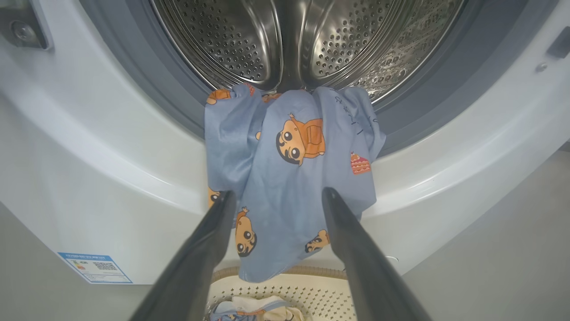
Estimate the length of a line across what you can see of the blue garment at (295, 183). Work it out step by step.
Physical span ≈ 15.6 cm
Edges: (293, 90), (298, 262)
Span in pixels = sqrt((298 - 293)^2 + (262 - 90)^2) = 172 px
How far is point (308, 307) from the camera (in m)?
0.352
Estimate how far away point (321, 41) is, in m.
0.457
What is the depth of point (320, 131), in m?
0.186
